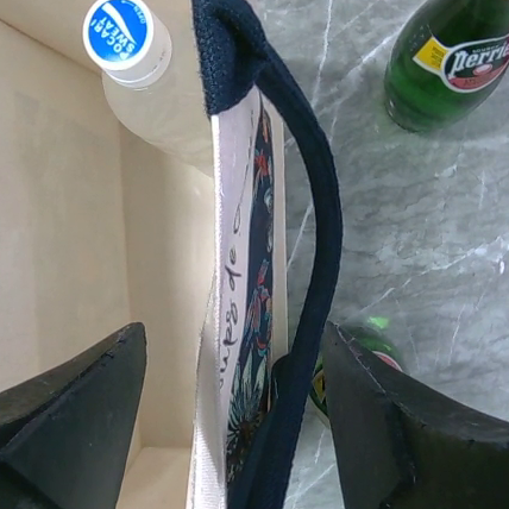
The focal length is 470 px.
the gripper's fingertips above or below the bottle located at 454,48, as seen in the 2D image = below
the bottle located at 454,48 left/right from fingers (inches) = right: 4.3
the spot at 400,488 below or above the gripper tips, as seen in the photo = below
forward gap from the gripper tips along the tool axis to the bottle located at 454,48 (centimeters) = 15.9
